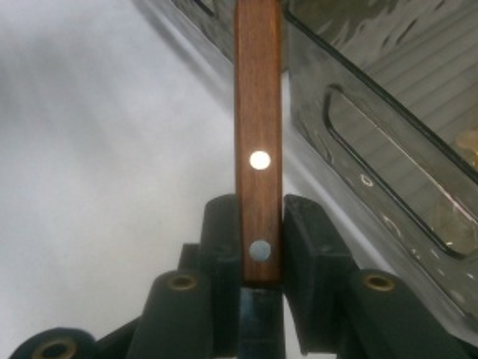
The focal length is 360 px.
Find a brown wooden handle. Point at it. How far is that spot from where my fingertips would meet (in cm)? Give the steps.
Where the fingertips would meet: at (257, 220), depth ≈ 11.2 cm
Brown wooden handle: at (256, 19), depth ≈ 9.6 cm
Forward = object depth - fingertip depth = 9.6 - 11.2 = -1.6 cm
Right of the fingertips ≈ -0.1 cm
Down from the fingertips ≈ -5.5 cm
Distance = √(forward² + right² + down²) = √((-1.6)² + (-0.1)² + (-5.5)²) = 5.7 cm
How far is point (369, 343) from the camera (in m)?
0.057
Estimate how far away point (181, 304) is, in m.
0.061
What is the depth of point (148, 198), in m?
0.211
